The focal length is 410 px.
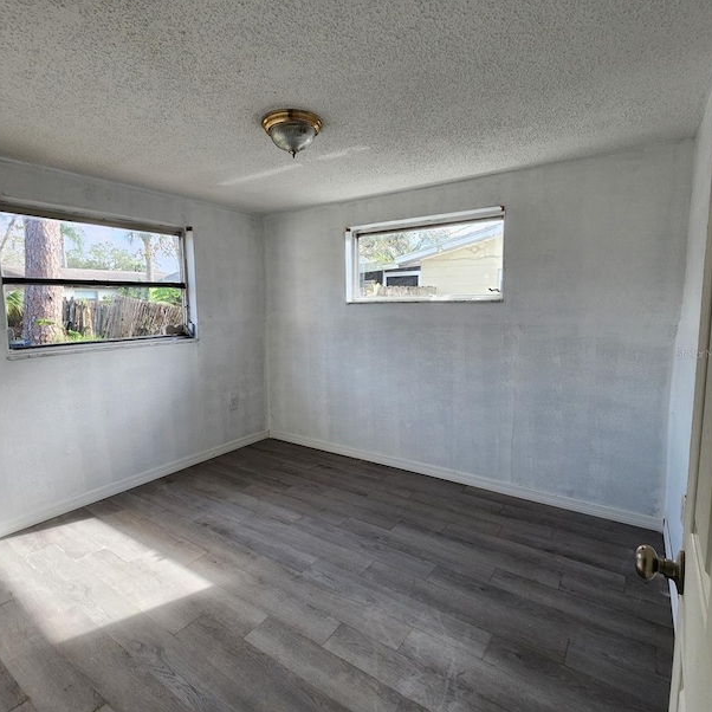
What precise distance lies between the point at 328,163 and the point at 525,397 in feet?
6.88

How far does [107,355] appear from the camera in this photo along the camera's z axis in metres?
3.08

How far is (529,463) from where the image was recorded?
3022mm

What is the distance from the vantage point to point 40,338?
277cm

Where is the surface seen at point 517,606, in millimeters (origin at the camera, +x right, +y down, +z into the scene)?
(763, 1184, 1976)

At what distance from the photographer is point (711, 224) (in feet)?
2.68

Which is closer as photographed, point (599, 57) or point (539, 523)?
point (599, 57)

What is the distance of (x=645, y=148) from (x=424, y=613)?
2838mm

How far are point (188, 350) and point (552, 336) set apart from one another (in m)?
2.93

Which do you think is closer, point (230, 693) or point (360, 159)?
point (230, 693)

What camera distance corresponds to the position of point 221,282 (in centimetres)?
383

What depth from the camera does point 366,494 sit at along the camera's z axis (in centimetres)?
314

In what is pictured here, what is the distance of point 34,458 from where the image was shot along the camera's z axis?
272 cm

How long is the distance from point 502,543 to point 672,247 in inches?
79.0

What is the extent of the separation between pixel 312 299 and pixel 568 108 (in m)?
2.54

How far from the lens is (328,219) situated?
377cm

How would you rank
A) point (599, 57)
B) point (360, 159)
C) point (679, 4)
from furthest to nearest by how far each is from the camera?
point (360, 159) → point (599, 57) → point (679, 4)

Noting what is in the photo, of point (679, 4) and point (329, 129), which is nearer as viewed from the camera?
point (679, 4)

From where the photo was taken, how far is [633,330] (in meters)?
2.59

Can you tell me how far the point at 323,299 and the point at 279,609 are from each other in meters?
2.60

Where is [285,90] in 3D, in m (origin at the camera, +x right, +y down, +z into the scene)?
(-0.29, -1.11, 1.71)

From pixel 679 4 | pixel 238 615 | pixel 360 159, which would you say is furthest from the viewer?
pixel 360 159

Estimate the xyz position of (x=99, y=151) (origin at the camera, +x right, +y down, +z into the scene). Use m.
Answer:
(-1.51, -1.20, 2.39)
